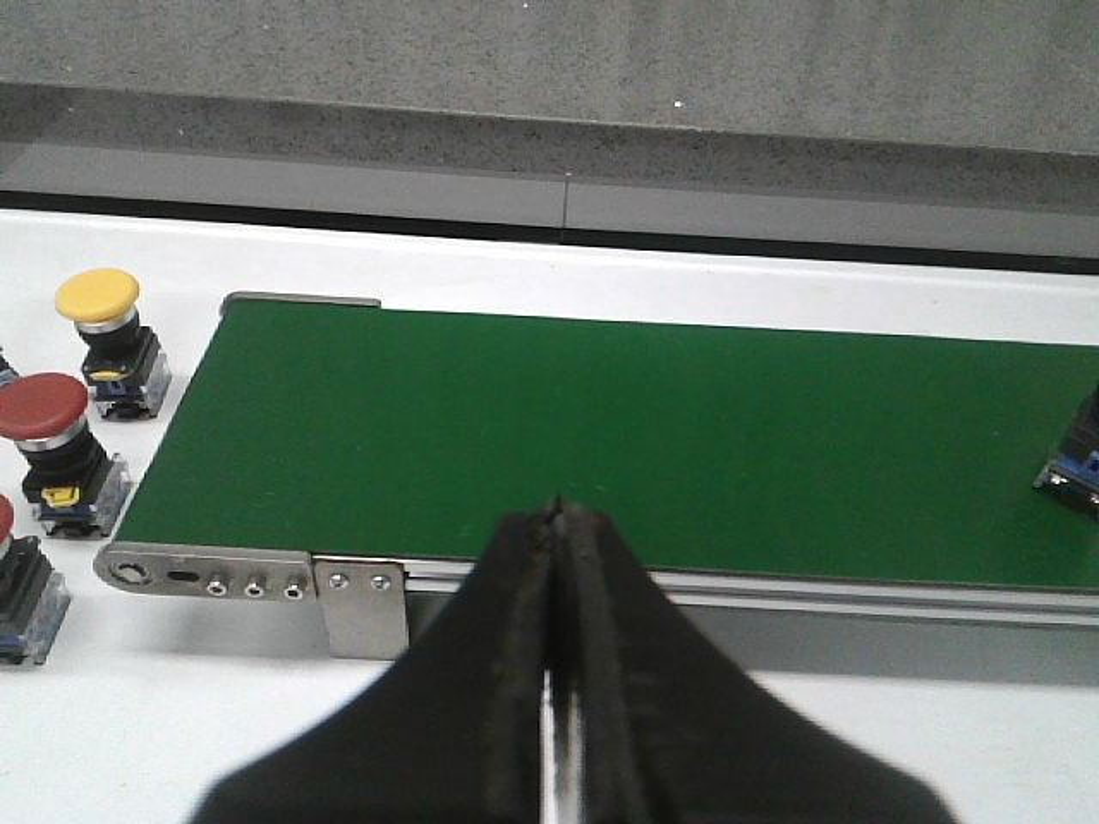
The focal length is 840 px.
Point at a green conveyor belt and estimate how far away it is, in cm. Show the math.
Pixel: (356, 430)
Opposite edges: (173, 419), (1038, 468)
Span in pixels = √((1038 − 173)² + (468 − 419)²) = 866 px
Physical span ≈ 37.6 cm
Depth = focal length × physical span ÷ span in pixels = 840 × 37.6 ÷ 866 = 36.5 cm
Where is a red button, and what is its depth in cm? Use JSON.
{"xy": [43, 404], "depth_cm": 35.8}
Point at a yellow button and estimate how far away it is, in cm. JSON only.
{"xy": [97, 296], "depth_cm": 41.1}
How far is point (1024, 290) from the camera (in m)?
0.585
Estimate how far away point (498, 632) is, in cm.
8.3
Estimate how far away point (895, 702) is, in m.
0.361
